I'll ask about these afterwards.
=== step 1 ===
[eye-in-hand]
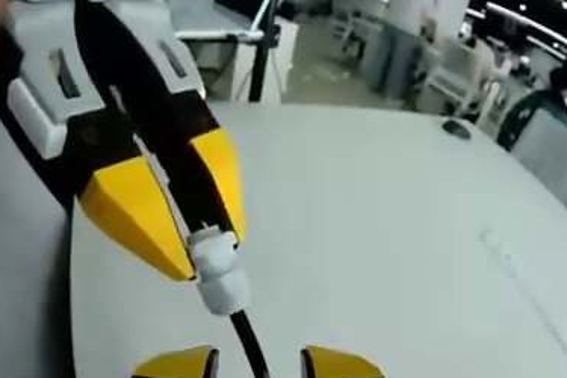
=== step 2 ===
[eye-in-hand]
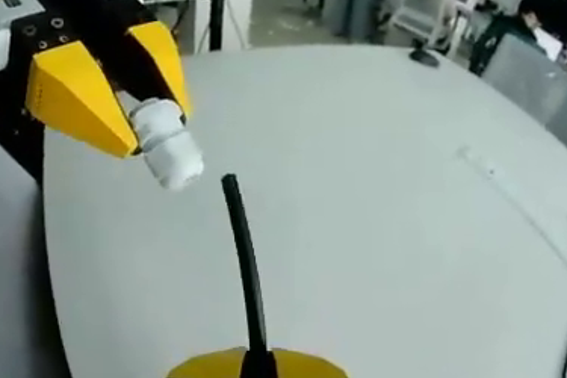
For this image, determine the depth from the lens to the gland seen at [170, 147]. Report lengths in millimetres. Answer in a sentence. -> Along the camera's viewing axis, the gland seen at [170, 147] is 108 millimetres out.
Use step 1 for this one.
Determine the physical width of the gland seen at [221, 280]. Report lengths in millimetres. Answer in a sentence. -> A grasp on the gland seen at [221, 280] requires a jaw opening of about 17 millimetres.
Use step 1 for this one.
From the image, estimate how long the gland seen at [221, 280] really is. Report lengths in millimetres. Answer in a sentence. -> The overall length of the gland seen at [221, 280] works out to 34 millimetres.
